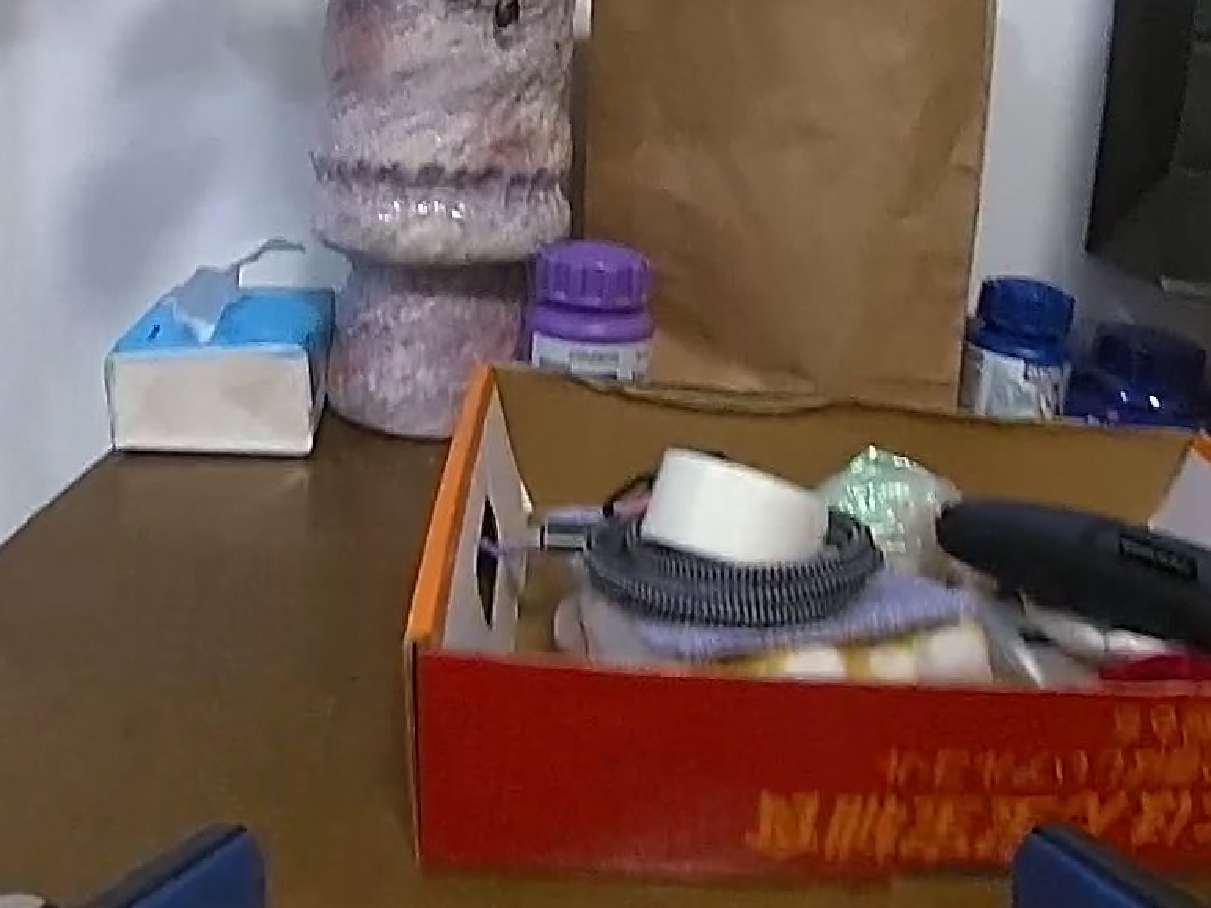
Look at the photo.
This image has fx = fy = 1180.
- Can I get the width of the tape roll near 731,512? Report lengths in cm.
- Something like 2.8 cm.
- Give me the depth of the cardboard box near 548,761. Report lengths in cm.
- 28.5 cm or so.
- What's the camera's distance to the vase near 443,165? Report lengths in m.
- I'd say 0.513 m.
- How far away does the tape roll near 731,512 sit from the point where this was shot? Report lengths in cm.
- Looks like 32.5 cm.
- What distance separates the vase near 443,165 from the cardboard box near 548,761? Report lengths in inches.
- Close to 12.9 in.
